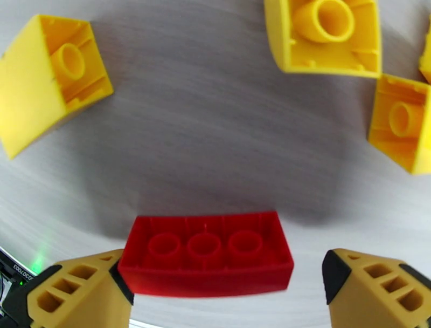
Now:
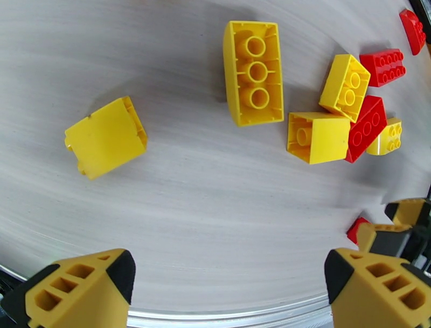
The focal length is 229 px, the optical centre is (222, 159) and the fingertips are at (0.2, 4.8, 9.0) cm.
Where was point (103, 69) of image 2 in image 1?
out of view
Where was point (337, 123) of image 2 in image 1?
out of view
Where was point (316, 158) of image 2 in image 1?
[426, 164]
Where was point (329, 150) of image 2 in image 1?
out of view
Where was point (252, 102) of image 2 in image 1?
[320, 23]
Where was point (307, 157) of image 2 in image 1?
[410, 159]
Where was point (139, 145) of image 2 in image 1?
[53, 99]
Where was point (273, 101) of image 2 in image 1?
[358, 36]
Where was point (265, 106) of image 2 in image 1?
[346, 38]
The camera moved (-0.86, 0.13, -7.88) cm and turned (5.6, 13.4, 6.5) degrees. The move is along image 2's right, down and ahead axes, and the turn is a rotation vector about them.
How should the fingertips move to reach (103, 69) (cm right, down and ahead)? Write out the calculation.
Same point in image 1: out of view, so can't triangulate
Depth by eye: about 11.9 cm
Right of the camera: about -7.5 cm
Down from the camera: about -5.7 cm
From the fingertips = (right, down, depth) - fingertips = (-7.5, -5.7, 11.9) - (0.2, 4.8, 9.0) = (-7.7, -10.5, 2.9) cm
If I closed now, would that point be between the fingertips? no
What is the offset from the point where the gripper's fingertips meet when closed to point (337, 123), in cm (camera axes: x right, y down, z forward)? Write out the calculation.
Same point in image 1: out of view, so can't triangulate
Depth by eye: about 14.6 cm
Right of the camera: about 8.3 cm
Down from the camera: about -2.6 cm
From the fingertips = (right, down, depth) - fingertips = (8.3, -2.6, 14.6) - (0.2, 4.8, 9.0) = (8.1, -7.4, 5.6) cm
If I closed now, would that point be between the fingertips? no
